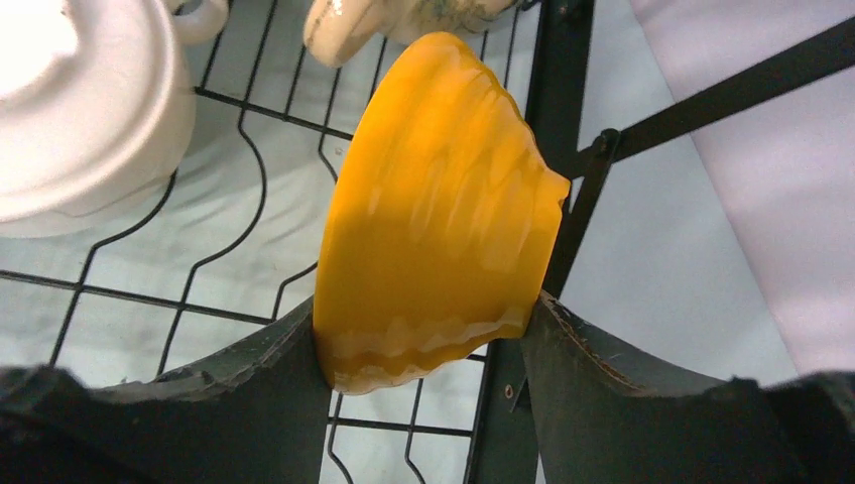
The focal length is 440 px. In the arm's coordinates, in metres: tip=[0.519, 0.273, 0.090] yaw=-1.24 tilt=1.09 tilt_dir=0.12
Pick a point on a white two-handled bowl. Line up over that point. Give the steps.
White two-handled bowl: pixel (96, 88)
Spot straight below the gripper: (429, 294)
Error right in the picture ≈ -0.102 m
Error up in the picture ≈ 0.059 m
Picture right, in the arm's axes = (cos(yaw), sin(yaw)) = (cos(-1.24), sin(-1.24)) = (0.325, -0.946)
Picture up, in the arm's axes = (-sin(yaw), cos(yaw)) = (0.946, 0.325)
Move = error right × picture right + error up × picture up = -0.102 × (0.325, -0.946) + 0.059 × (0.946, 0.325) = (0.023, 0.116) m
New position = tip + move = (0.519, 0.273) + (0.023, 0.116) = (0.542, 0.389) m
Distance to move = √(0.023² + 0.116²) = 0.118 m
Lined up before moving (within 0.02 m)? 0.118 ≥ 0.02, so no
